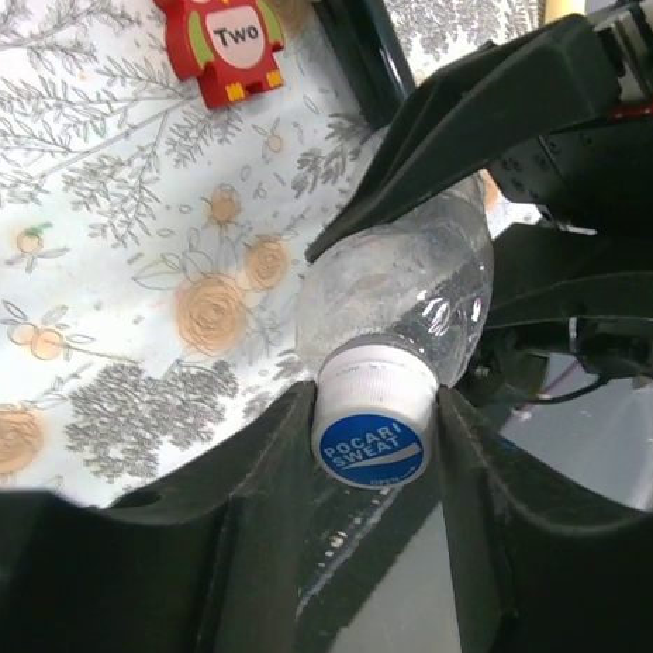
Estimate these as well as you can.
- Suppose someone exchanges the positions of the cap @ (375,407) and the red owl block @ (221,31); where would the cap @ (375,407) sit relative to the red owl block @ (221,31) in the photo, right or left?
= left
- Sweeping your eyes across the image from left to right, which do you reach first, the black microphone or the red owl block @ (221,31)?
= the red owl block
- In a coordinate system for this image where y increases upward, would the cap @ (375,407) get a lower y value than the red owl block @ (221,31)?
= yes
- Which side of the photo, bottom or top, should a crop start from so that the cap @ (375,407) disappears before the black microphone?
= bottom
